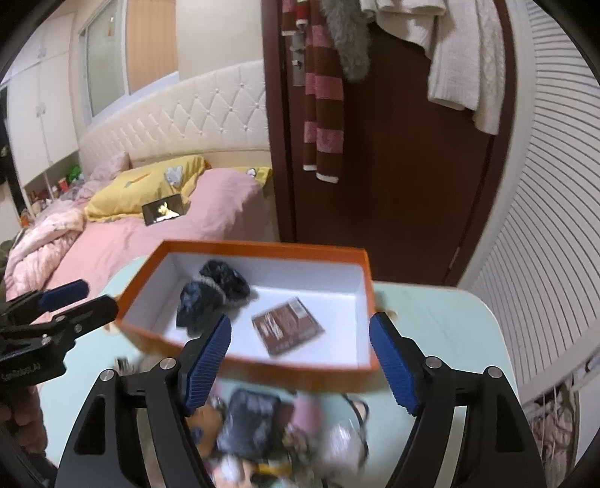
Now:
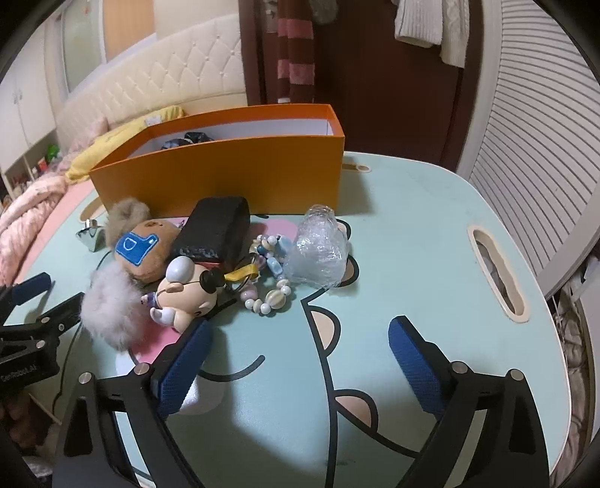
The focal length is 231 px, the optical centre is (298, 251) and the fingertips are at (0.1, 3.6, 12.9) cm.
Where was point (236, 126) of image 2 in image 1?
[262, 262]
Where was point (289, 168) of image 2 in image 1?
[321, 374]
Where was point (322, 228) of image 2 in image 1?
[344, 442]
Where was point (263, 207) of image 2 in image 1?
[291, 382]
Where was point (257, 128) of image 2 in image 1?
[285, 268]
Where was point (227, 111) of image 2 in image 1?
[252, 246]
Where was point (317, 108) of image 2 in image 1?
[351, 254]
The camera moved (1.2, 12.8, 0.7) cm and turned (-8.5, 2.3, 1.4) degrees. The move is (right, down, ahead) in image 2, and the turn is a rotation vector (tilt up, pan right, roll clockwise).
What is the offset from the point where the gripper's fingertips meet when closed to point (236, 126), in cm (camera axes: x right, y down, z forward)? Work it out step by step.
Same point in image 1: (262, 262)
Lens distortion: too large to triangulate
Estimated depth ≈ 23.9 cm
Right of the camera ≈ -7.4 cm
Down from the camera ≈ -14.9 cm
Offset = (right, down, depth) - fingertips = (-7.4, -14.9, 23.9) - (0.1, 3.6, 12.9) = (-7.5, -18.5, 11.0) cm
Between the fingers? no
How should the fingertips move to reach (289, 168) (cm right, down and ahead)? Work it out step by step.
Same point in image 1: (321, 374)
Lens distortion: too large to triangulate
Estimated depth ≈ 15.6 cm
Right of the camera ≈ -0.7 cm
Down from the camera ≈ -5.9 cm
Offset = (right, down, depth) - fingertips = (-0.7, -5.9, 15.6) - (0.1, 3.6, 12.9) = (-0.8, -9.5, 2.7) cm
Between the fingers? no
